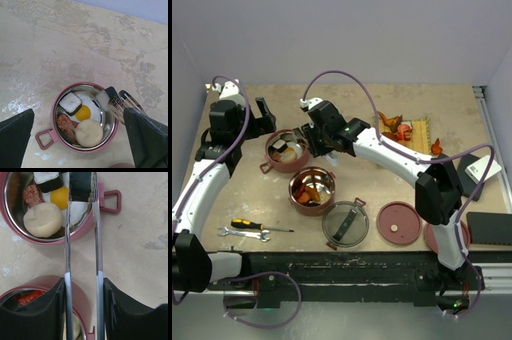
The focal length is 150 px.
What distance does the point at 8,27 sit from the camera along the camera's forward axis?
391 millimetres

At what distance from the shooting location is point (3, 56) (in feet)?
1.199

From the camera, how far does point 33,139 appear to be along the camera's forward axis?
1.078 ft

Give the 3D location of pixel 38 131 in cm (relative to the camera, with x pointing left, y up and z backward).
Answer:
(10.1, -10.6, -33.5)

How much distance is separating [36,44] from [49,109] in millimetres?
173

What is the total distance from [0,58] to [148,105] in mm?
407

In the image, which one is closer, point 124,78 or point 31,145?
point 31,145

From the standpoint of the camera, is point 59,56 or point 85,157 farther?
point 59,56

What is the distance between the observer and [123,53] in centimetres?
45.7

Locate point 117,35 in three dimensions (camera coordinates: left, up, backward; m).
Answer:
(-0.105, 0.154, -0.472)

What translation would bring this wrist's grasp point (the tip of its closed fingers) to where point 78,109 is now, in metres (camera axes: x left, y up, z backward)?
(0.010, -0.032, -0.195)

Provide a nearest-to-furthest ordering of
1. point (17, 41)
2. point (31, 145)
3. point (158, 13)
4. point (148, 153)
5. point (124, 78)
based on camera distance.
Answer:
point (148, 153)
point (31, 145)
point (17, 41)
point (124, 78)
point (158, 13)

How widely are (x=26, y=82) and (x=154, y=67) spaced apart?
15.02 inches

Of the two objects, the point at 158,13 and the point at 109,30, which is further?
the point at 158,13

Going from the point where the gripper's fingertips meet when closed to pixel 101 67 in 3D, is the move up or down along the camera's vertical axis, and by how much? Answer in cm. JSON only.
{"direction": "up", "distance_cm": 7.1}

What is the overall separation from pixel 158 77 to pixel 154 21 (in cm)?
21.7

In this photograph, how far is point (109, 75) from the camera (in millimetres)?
421

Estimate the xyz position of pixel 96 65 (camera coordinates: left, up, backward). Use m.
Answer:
(-0.034, 0.050, -0.420)

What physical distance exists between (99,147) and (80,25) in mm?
339

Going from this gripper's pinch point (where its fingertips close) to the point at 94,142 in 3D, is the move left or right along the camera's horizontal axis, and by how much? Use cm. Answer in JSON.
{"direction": "right", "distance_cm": 2.4}

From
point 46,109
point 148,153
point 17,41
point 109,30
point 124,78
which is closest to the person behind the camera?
point 148,153

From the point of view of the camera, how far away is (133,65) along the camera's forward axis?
454mm

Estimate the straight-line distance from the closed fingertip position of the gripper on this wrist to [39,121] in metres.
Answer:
0.225

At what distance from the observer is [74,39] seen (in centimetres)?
42.8

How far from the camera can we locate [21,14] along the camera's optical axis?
0.411 meters

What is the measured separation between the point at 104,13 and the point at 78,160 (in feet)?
1.429

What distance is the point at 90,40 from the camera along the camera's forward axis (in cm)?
44.1
